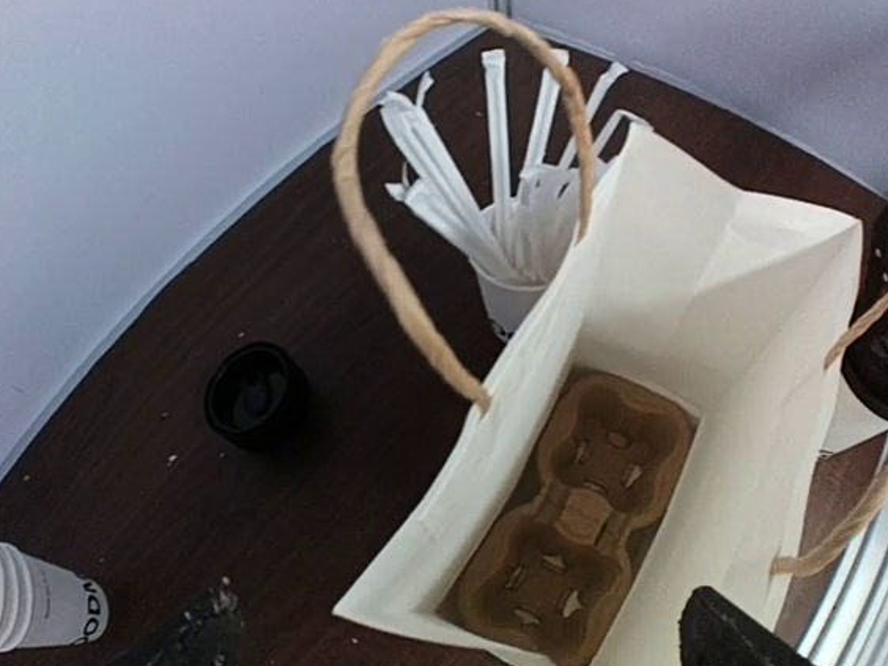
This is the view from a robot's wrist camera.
[request] What's the left-right separation from the fingertips to the bag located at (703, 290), in mm? Use a full sentence.
[reply] The horizontal offset in the image from the tool tip to the bag is 121 mm right.
[request] The bag: how far above or below the gripper axis, as the wrist camera sees it, in mm? Use a full sentence.
[reply] From the hand camera's perspective, the bag is offset from the gripper centerline by 13 mm up.
[request] After going 300 mm forward, am I still short of the bag?
[reply] no
